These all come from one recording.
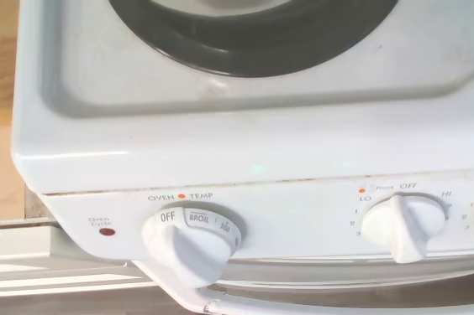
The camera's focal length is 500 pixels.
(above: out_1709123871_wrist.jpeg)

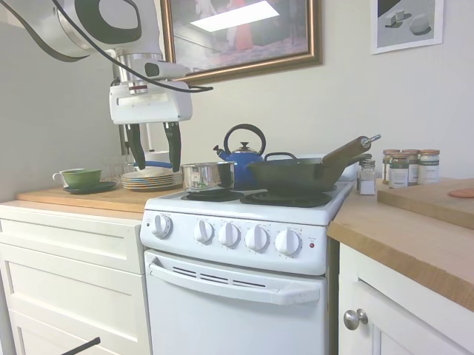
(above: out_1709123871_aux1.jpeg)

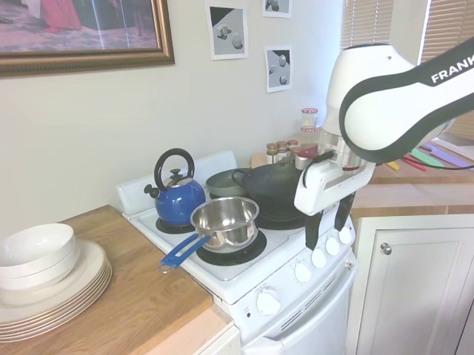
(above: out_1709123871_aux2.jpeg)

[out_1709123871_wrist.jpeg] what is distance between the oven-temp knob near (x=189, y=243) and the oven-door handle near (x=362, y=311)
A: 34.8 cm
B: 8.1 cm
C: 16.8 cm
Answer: C
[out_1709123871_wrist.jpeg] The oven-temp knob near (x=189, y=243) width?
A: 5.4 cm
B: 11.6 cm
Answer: A
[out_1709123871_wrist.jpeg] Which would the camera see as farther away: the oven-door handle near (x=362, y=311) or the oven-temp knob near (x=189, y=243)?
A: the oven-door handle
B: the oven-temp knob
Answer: A
